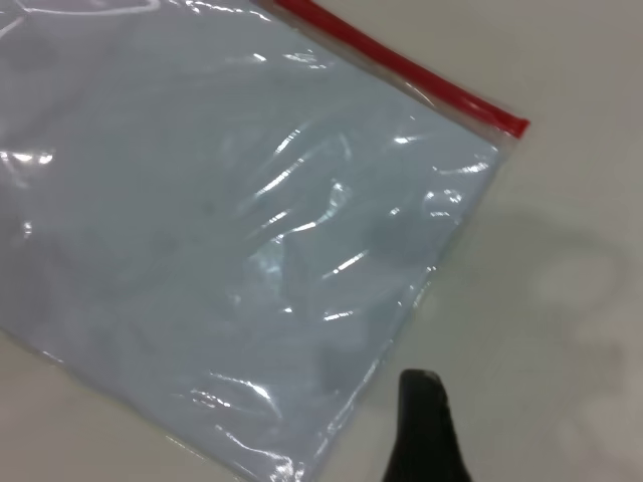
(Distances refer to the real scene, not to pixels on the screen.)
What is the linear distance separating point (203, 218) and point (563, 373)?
20.7 cm

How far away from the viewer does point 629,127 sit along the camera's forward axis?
32.2cm

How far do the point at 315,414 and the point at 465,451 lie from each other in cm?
8.1

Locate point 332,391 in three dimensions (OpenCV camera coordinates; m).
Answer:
(0.009, 0.078, 0.327)

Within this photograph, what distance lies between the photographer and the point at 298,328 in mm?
328

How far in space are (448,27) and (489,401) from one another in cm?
19.9

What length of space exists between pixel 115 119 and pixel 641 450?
328 mm

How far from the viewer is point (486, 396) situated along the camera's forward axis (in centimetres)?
32.4

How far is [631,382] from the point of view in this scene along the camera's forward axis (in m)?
0.322

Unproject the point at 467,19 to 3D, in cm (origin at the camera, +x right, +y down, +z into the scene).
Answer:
(8.0, -12.0, 32.5)

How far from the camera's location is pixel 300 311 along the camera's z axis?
328mm

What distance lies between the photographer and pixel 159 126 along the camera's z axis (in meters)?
0.330

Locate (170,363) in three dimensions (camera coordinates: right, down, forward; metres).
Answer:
(-0.078, 0.063, 0.330)

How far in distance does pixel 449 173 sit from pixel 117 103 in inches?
7.16

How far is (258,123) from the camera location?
1.077 ft

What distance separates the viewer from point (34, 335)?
0.333 m

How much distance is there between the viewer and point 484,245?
0.325 metres

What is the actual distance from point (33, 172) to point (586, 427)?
1.059 ft
